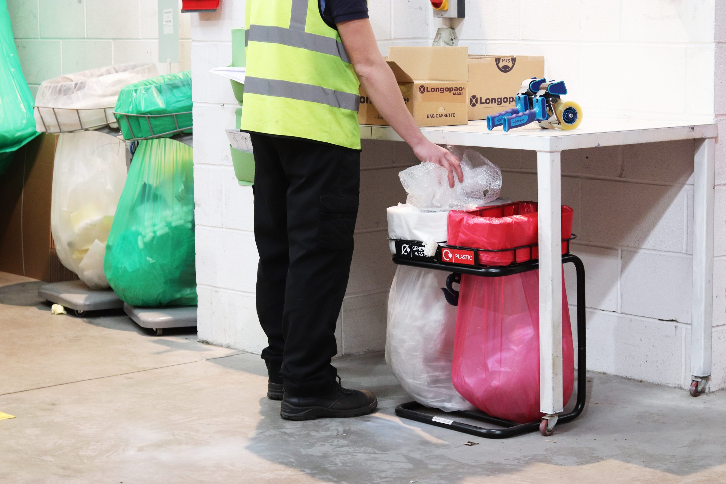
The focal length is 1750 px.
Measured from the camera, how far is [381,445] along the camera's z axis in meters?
4.24

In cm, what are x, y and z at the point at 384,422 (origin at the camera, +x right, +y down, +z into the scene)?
(6, 47, 457)

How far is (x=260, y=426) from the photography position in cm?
452

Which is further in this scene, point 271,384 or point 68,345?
point 68,345

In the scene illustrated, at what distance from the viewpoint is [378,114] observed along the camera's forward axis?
187 inches

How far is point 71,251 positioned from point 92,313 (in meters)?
0.27

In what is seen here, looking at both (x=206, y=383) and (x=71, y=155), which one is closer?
(x=206, y=383)

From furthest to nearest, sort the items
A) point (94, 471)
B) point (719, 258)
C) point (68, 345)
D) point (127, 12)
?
point (127, 12), point (68, 345), point (719, 258), point (94, 471)

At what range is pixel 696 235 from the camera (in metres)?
4.80

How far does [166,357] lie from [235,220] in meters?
0.52

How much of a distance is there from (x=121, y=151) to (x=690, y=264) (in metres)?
2.88

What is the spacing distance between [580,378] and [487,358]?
1.13 feet

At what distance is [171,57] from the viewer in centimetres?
754

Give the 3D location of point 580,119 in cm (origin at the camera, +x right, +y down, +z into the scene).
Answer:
(54, -30, 435)

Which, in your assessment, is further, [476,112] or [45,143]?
[45,143]

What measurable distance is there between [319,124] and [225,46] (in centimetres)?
169

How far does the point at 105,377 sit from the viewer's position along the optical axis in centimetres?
538

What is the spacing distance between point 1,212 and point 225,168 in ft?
9.93

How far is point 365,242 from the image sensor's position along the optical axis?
5781mm

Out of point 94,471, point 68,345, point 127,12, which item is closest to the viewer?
point 94,471

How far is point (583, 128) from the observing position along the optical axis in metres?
4.41

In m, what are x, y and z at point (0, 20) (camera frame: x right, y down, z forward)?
(-1.72, -1.06, 8.34)

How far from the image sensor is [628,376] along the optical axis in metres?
5.27
